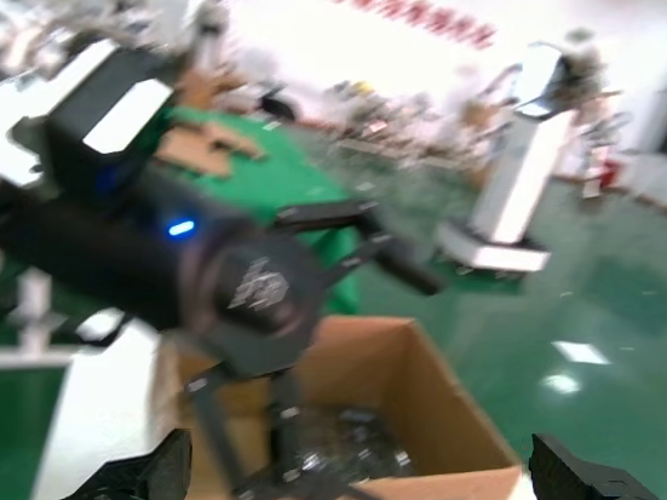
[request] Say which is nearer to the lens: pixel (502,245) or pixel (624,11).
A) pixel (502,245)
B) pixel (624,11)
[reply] A) pixel (502,245)
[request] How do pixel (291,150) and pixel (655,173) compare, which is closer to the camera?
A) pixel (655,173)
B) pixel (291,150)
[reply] B) pixel (291,150)
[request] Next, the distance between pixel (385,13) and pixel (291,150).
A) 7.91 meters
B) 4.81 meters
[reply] B) 4.81 meters
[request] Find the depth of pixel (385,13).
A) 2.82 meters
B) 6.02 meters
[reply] B) 6.02 meters
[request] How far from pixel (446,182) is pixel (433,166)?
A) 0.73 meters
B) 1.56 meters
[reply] A) 0.73 meters
